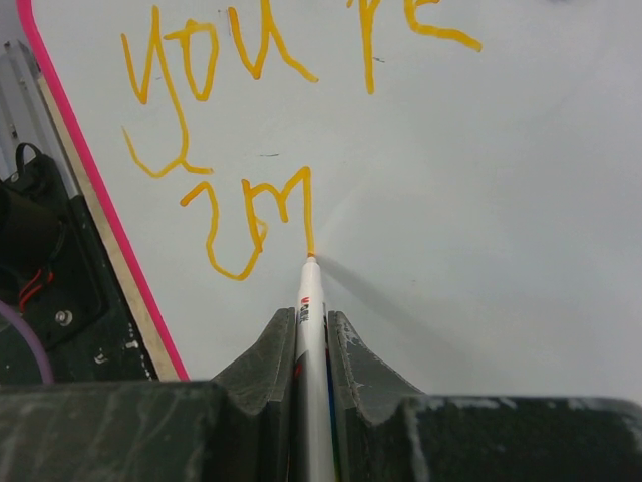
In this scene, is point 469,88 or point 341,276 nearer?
point 469,88

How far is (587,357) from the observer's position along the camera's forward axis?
0.177 m

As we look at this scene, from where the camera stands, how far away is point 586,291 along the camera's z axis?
0.544ft

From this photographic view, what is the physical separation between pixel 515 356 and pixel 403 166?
0.096 metres

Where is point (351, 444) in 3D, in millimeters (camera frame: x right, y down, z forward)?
(4, 28, 60)

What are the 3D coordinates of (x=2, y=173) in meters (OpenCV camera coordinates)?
(-0.339, -0.072, 0.459)

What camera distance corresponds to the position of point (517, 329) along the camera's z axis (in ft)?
0.588

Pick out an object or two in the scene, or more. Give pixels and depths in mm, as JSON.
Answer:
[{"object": "slim white marker pen", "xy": [310, 302], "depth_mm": 140}]

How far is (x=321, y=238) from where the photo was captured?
181mm

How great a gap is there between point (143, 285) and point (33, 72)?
1.469 ft

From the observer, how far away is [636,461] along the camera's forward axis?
0.032 meters

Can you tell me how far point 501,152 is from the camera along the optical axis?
0.152 metres

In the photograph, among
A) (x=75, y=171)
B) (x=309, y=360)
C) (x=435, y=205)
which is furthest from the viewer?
(x=75, y=171)

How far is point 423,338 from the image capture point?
192 millimetres

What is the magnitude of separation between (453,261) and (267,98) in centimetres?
9.5

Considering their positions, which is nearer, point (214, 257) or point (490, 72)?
point (490, 72)

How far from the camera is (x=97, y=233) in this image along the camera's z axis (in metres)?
0.396

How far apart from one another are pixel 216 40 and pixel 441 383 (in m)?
0.170
